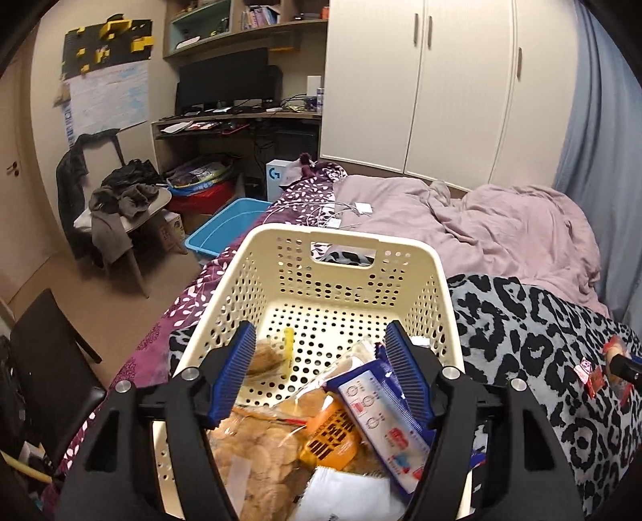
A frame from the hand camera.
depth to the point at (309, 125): 1.247 m
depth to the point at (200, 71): 1.244 m
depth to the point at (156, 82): 1.265 m
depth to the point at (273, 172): 1.234 m
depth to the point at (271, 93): 1.281 m
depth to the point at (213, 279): 0.629 m
